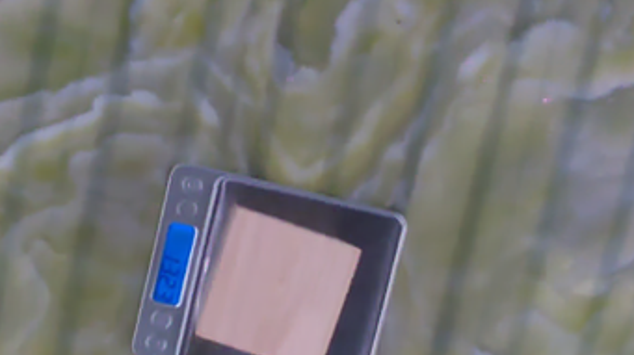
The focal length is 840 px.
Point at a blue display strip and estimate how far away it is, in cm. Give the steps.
Location: (181, 233)
Endpoints: (165, 304), (183, 226)
Apparent span = √((183 − 165)² + (304 − 226)²) = 80 px
True span ≈ 4.2 cm
Distance from the camera = focal length × true span / apparent span = 840 × 4.2 / 80 = 44.1 cm
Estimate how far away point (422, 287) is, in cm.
45.8
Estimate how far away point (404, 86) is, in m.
0.446
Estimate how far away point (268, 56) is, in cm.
44.1
